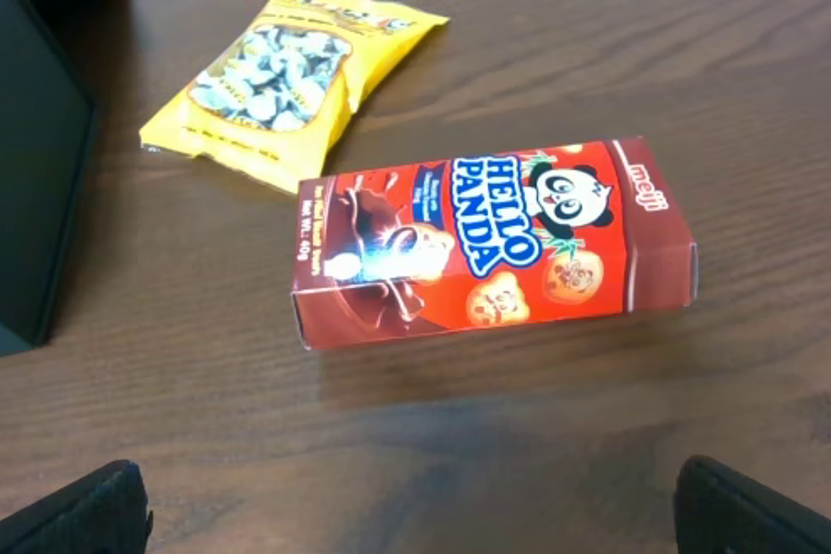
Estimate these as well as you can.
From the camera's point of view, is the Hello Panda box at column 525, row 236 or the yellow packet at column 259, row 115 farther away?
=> The yellow packet.
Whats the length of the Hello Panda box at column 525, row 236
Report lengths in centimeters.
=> 13.8 centimeters.
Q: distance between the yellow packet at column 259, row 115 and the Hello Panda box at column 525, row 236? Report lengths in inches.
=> 6.4 inches.
